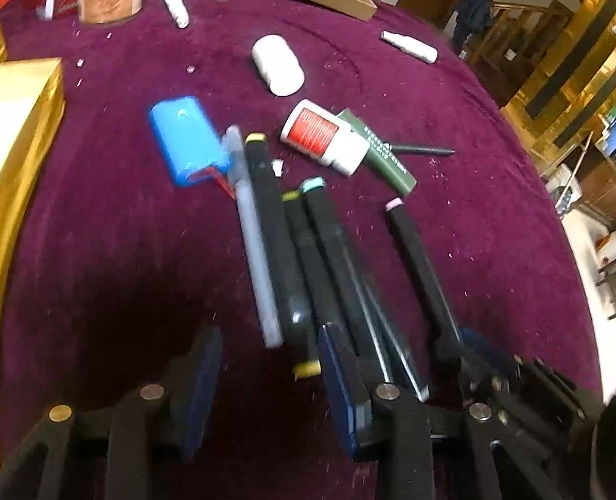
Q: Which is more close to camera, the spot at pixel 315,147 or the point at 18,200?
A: point at 18,200
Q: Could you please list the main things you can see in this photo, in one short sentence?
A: There are several markers, a blue pack with a red wire, white bottles, a green box and a black gripper on a purple cloth.
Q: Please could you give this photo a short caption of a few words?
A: Markers and bottles on purple cloth
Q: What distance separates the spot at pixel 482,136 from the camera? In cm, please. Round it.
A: 37
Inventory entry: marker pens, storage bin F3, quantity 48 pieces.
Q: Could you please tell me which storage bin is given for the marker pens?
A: The marker pens are in storage bin F3.
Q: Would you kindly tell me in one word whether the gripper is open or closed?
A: Open
